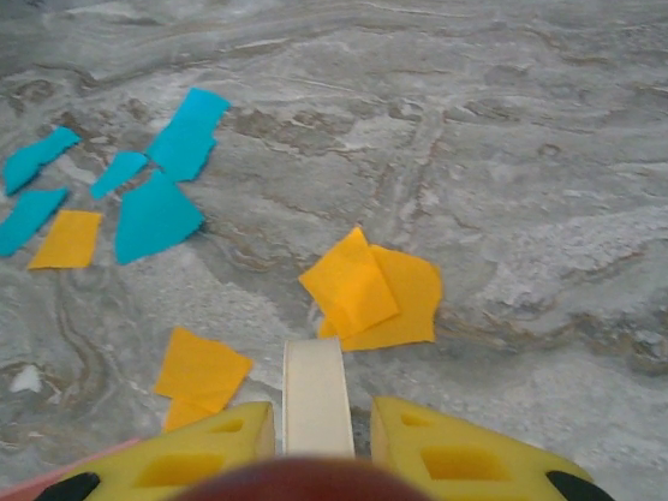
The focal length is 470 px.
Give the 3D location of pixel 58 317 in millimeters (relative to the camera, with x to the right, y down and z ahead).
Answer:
(-190, 46, 314)

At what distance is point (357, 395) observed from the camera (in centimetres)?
26.2

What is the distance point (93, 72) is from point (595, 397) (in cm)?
48.5

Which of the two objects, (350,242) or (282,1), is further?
(282,1)

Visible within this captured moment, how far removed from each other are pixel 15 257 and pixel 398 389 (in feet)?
0.984

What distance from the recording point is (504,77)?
0.356m

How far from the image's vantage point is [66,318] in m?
0.314

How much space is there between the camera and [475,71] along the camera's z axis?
36.4 centimetres

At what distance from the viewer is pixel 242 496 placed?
6.4cm

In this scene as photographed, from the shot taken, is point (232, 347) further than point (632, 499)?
Yes

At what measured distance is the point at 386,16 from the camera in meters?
0.412

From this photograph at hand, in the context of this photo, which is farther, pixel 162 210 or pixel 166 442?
pixel 162 210

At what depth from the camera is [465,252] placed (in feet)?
0.960

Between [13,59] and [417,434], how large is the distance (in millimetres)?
579

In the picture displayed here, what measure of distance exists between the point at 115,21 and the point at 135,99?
133 mm

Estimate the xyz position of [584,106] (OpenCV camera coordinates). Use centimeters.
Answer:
(17.6, -10.1, 33.2)

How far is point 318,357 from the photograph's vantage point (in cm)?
17.6
